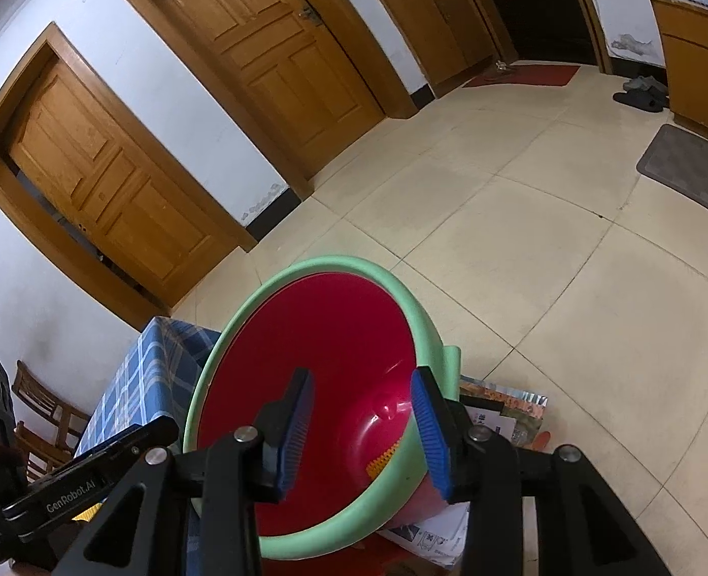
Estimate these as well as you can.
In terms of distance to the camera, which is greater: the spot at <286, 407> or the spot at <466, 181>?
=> The spot at <466, 181>
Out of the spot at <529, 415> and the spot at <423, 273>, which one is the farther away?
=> The spot at <423, 273>
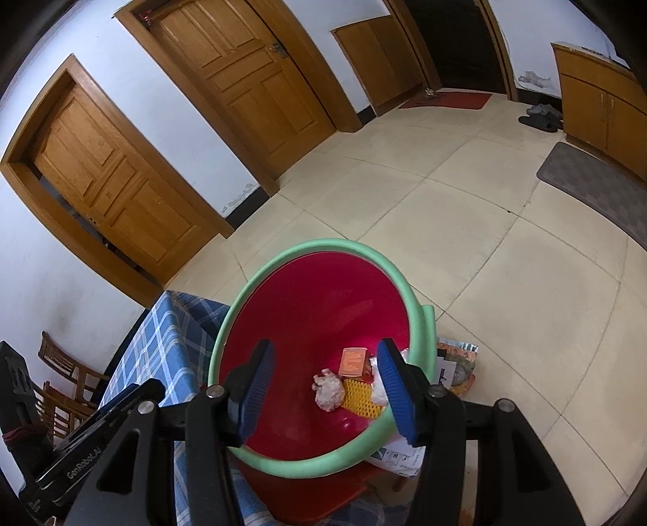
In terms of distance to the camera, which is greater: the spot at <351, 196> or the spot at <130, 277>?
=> The spot at <130, 277>
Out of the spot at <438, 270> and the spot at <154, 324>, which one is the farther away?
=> The spot at <438, 270>
